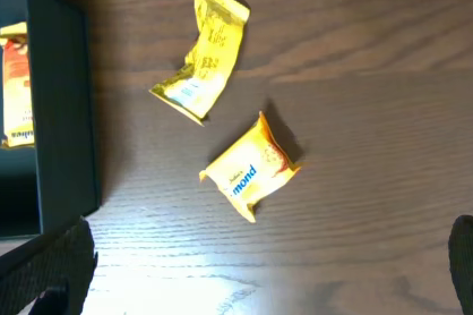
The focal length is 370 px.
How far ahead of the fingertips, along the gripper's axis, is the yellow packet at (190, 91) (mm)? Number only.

202

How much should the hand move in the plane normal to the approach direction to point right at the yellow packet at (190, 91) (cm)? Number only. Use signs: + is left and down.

(6.2, 3.7)

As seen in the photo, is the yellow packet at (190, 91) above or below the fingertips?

above

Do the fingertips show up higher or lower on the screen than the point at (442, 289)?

higher

